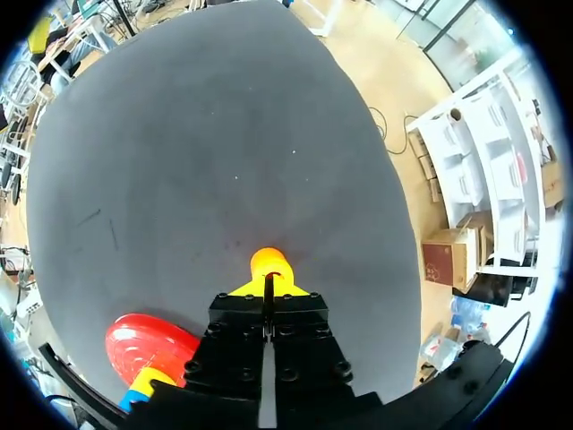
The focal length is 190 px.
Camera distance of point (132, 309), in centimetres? Roughly 14.4 cm.
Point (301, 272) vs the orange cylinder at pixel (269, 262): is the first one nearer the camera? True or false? False.
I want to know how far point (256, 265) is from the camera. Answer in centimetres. Roughly 13.0 cm.
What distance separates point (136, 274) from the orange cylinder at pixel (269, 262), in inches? Roughly 5.8 in.
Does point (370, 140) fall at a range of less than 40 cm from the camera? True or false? True.
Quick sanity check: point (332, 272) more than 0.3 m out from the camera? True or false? False.
